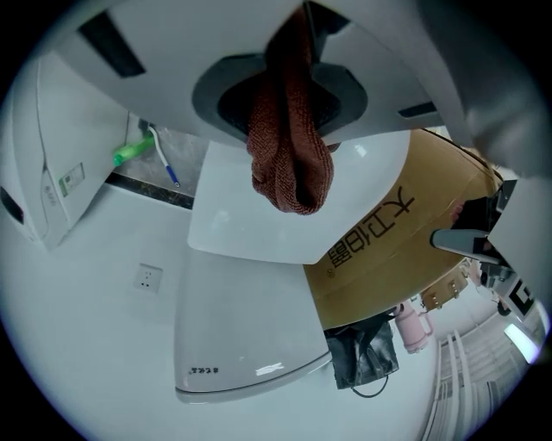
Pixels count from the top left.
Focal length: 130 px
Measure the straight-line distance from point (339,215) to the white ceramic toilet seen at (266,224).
Around 16.4 centimetres, point to point.

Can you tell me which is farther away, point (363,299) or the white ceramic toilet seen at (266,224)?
That's point (363,299).

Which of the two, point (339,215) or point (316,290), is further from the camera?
I think point (316,290).

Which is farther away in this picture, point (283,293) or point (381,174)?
My answer is point (283,293).

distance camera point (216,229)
I'd say 21.8 centimetres.

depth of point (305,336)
Maybe 24.7 centimetres.

